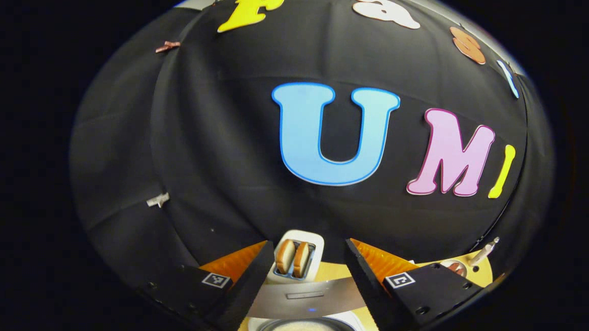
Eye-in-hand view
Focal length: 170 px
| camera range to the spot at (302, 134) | 0.330 m |
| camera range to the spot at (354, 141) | 0.315 m |
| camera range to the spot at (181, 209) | 0.431 m |
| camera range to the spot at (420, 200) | 0.325 m |
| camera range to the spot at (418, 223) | 0.347 m |
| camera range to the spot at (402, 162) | 0.306 m |
